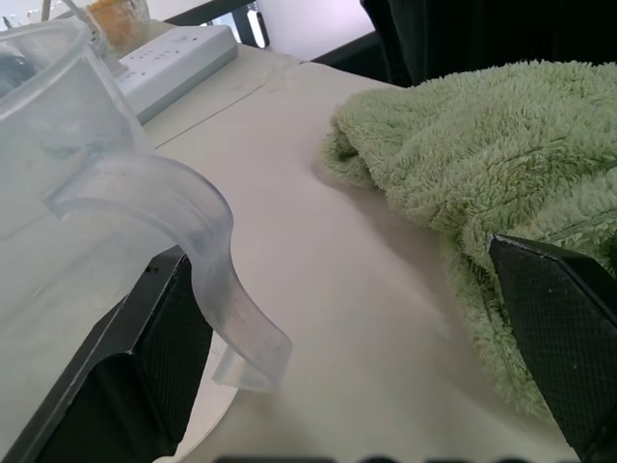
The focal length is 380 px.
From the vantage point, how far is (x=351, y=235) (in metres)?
0.173

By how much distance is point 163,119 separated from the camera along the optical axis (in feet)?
1.060

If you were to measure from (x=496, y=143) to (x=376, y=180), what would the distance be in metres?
0.054

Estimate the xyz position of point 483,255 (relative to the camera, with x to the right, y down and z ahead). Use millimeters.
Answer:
(55, 7, 116)

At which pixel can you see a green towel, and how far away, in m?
(482, 164), 0.121 m

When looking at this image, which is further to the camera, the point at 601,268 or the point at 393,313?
the point at 393,313

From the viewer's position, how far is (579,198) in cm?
10.0

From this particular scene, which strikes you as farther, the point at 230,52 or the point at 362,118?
the point at 230,52

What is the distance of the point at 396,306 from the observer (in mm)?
140

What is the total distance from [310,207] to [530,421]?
12.7cm

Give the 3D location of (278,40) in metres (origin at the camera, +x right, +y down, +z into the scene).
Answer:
(-0.064, -0.449, 0.880)

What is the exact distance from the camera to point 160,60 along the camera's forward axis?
0.342 meters

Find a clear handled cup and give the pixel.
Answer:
(146, 222)

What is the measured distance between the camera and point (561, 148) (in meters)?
0.108

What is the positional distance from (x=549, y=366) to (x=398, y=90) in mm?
159

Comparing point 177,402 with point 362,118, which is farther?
point 362,118

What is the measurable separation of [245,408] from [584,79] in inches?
6.35

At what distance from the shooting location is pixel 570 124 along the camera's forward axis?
11.1 cm

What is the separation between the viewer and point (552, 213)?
103mm
